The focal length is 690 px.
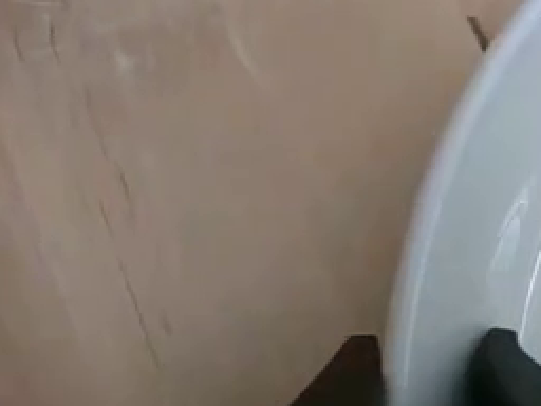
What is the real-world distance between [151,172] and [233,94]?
0.068 feet

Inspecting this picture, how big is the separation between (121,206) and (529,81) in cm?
7.2

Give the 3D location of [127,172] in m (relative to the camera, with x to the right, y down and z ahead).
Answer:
(-0.025, -0.005, 0.127)

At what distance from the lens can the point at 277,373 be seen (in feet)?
0.39

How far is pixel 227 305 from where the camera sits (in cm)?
12.1

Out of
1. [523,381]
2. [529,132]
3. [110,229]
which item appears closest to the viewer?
[523,381]

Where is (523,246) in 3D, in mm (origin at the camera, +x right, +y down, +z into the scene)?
(41, 7, 106)

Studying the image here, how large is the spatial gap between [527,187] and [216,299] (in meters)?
0.06

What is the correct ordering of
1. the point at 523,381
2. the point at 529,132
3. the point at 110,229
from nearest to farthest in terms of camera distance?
the point at 523,381, the point at 529,132, the point at 110,229

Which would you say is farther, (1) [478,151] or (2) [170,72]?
(2) [170,72]

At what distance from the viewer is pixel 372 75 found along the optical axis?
13.0 cm

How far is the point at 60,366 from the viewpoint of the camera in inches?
4.62

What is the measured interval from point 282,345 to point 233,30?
5.8cm

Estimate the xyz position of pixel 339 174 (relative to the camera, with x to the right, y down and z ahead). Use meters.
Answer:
(0.013, -0.005, 0.126)

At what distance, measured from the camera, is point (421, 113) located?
129mm

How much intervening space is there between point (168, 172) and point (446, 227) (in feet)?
0.18

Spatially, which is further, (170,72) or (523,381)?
(170,72)

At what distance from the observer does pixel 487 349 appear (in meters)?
0.09

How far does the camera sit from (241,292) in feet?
0.40

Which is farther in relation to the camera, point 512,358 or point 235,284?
point 235,284

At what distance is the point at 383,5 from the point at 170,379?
0.260ft

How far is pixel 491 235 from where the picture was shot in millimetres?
101

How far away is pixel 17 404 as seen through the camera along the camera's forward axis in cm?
11.8
